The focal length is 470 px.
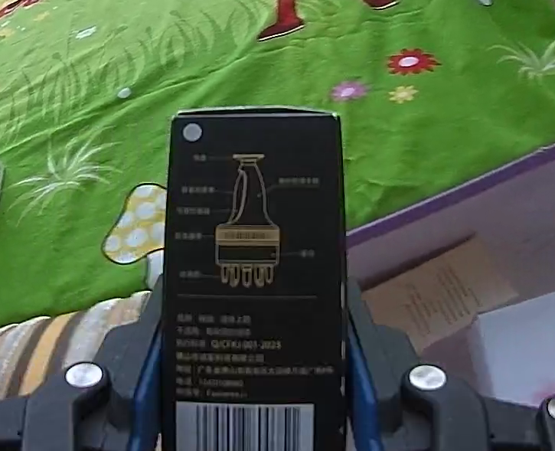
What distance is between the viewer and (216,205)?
0.316 feet

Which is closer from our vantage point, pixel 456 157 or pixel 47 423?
pixel 47 423

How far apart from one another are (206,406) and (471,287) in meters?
0.23

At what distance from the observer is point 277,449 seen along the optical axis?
8.8 centimetres

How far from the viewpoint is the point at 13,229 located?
0.30 metres

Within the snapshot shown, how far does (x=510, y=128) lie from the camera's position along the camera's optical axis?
0.863 ft

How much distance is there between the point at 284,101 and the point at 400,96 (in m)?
0.08

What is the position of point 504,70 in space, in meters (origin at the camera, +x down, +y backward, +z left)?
(-0.100, -0.280, -0.154)

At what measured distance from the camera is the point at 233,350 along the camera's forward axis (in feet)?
0.30

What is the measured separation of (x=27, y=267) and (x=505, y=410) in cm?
29.0

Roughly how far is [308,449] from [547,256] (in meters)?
0.31

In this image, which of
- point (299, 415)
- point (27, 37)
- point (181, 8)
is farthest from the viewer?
point (27, 37)

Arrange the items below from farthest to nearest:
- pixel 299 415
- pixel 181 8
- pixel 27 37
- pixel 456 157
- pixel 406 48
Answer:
pixel 27 37
pixel 181 8
pixel 406 48
pixel 456 157
pixel 299 415

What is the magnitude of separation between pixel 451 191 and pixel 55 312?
0.24 m

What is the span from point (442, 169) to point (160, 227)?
169mm

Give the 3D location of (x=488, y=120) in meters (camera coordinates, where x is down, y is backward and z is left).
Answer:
(-0.062, -0.269, -0.133)

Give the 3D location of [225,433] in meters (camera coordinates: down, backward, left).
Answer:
(0.042, -0.089, 0.010)

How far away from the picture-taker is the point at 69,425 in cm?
6.7

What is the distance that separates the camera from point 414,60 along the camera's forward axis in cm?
30.4

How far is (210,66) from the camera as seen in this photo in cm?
34.1

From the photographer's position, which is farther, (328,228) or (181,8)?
(181,8)

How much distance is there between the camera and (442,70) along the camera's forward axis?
0.30m

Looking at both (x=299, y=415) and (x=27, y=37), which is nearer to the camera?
(x=299, y=415)
